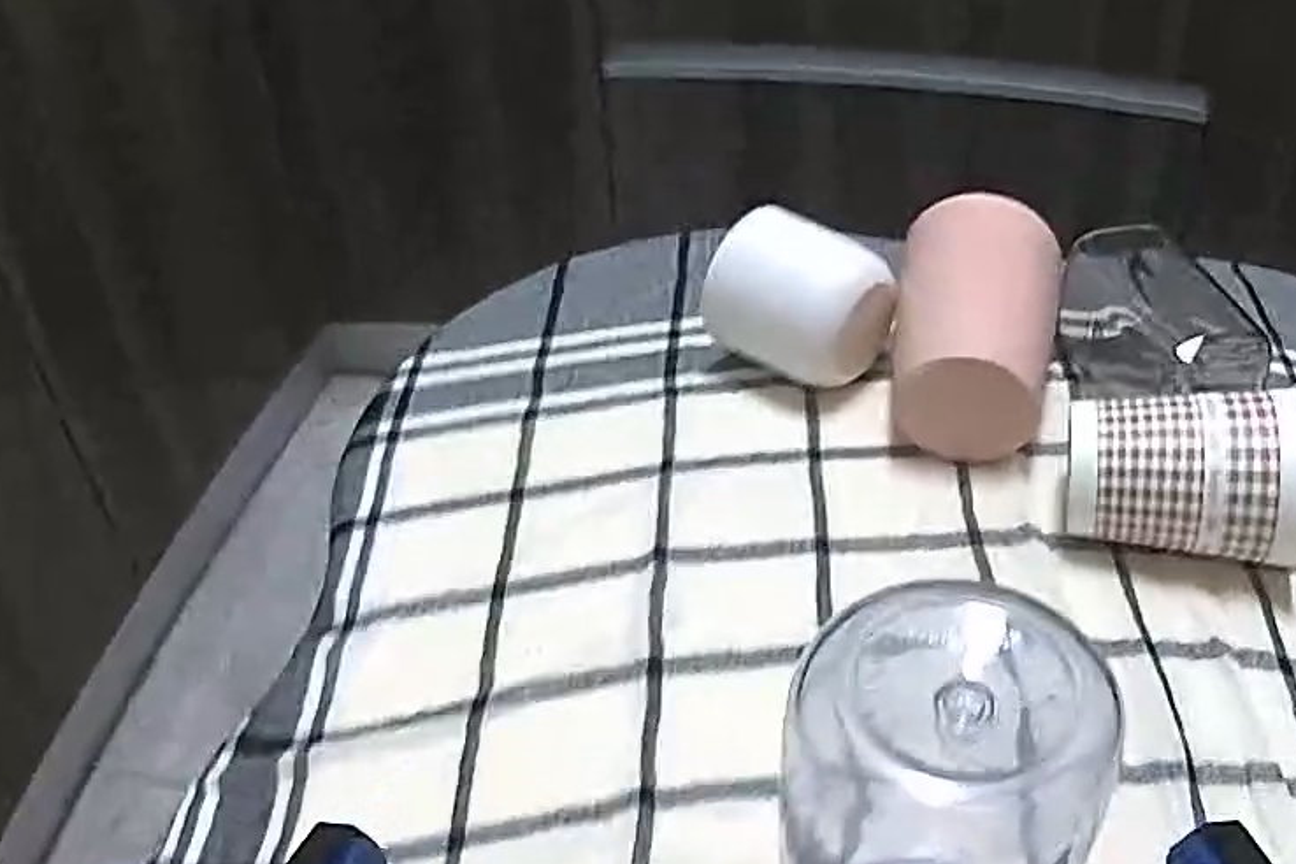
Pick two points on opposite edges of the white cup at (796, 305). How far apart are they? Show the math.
Physical size ≈ 6.7 cm
Edges: (769, 371), (829, 229)
Apparent size = √((829 - 769)² + (371 - 229)²) = 154 px
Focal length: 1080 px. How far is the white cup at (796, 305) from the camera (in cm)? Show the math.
Distance from the camera = focal length × physical size / apparent size = 1080 × 6.7 / 154 = 47.0 cm
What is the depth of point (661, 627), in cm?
37.5
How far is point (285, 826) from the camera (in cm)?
31.3
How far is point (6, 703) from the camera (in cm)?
71.9
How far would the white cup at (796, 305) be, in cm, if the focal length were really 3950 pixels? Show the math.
Distance from the camera = focal length × physical size / apparent size = 3950 × 6.7 / 154 = 171.9 cm
